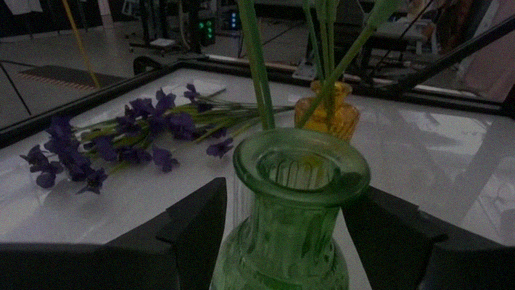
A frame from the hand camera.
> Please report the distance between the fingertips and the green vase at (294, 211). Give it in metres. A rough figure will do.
0.03 meters.
